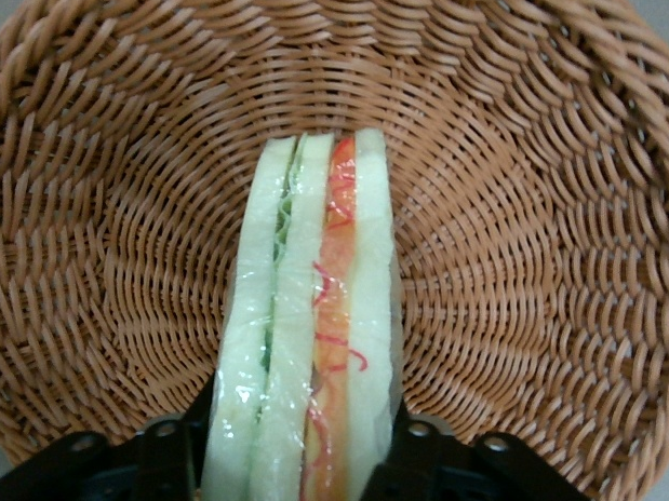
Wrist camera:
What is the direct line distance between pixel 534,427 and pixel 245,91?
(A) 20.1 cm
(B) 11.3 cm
(A) 20.1 cm
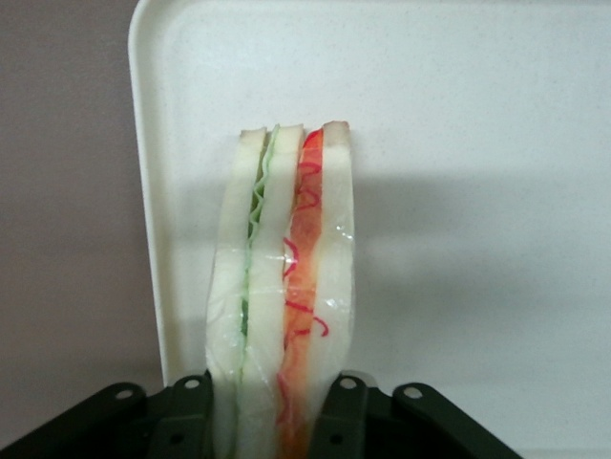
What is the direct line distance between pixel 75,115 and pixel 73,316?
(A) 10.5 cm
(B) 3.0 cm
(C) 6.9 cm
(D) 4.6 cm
(A) 10.5 cm
